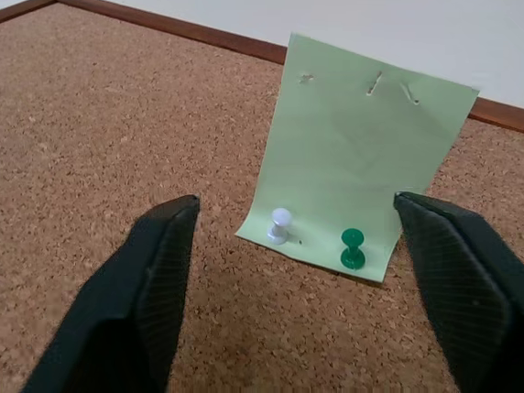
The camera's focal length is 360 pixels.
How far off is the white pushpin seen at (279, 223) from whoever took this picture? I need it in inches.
That's 4.6 in.
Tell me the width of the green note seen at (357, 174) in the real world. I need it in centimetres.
Around 5.2 cm across.
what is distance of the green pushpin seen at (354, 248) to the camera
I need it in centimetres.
About 11.3 cm from the camera.
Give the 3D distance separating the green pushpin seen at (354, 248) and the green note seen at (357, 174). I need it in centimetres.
My estimate is 2.4 cm.
